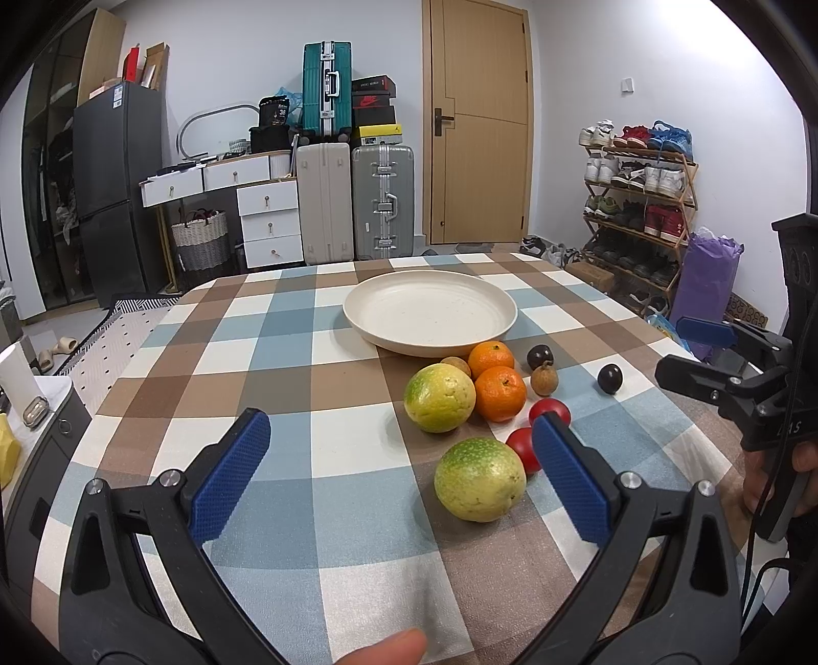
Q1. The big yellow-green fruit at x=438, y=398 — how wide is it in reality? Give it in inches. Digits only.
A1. 2.1

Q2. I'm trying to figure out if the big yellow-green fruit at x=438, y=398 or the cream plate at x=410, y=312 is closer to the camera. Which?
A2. big yellow-green fruit

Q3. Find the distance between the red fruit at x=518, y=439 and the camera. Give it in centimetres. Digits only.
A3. 20.6

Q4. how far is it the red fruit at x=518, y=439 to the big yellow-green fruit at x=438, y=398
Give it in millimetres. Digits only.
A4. 68

